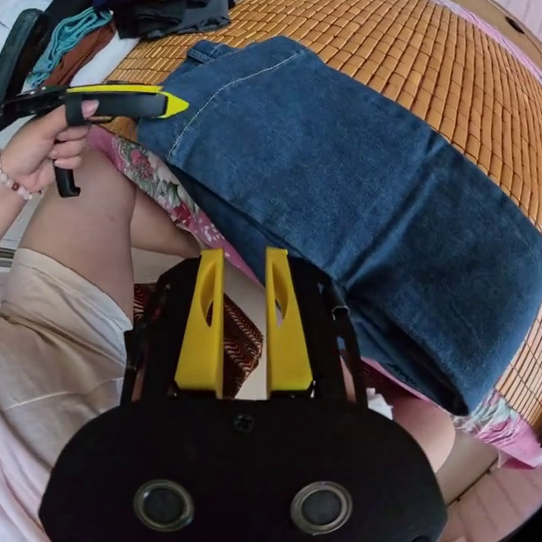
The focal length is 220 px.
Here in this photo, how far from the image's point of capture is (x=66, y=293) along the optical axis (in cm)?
21.5

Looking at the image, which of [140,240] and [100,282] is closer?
[100,282]

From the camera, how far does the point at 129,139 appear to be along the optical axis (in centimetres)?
31.0

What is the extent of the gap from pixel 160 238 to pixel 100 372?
457 millimetres

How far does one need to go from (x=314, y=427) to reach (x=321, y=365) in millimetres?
23

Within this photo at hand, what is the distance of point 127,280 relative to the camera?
32.2cm

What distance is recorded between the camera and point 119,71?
0.343 meters

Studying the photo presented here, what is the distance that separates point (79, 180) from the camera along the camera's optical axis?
283 millimetres

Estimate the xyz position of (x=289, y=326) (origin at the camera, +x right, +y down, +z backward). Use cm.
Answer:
(0.7, 2.0, -7.9)

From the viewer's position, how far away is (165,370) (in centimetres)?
6.1

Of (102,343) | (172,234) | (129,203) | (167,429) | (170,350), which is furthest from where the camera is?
(172,234)

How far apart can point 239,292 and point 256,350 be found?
0.278 metres

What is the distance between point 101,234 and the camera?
30.0 centimetres

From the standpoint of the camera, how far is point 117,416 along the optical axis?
0.042m

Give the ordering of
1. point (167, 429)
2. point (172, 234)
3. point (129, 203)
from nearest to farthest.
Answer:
point (167, 429) → point (129, 203) → point (172, 234)

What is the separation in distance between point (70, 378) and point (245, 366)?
18.09 inches

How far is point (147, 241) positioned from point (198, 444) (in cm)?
61.6

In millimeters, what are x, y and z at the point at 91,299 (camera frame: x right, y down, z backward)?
(-249, 46, -244)

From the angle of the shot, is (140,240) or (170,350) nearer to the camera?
(170,350)

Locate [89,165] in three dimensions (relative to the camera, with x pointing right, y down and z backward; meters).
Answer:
(-0.360, -0.204, -0.309)

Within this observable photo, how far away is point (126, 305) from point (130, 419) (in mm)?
327

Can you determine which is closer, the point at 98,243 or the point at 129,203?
the point at 98,243

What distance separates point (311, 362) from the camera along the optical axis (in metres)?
0.069
